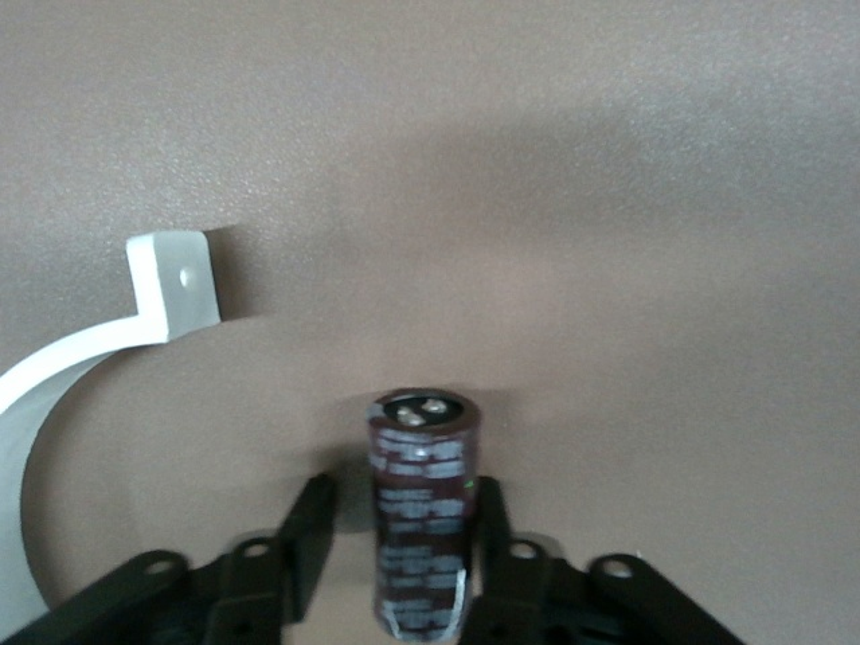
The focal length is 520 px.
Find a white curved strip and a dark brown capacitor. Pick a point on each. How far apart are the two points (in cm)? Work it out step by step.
White curved strip: at (54, 370), depth: about 12.2 cm
Dark brown capacitor: at (423, 504), depth: about 12.7 cm
Difference in the image plane: about 9.3 cm
Depth difference = 12.7 - 12.2 = 0.5 cm
Distance = sqrt(difference in the image plane^2 + depth difference^2) = sqrt(9.3^2 + 0.5^2) = 9.3 cm
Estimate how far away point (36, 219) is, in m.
0.139
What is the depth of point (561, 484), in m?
0.155
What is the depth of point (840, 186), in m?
0.132
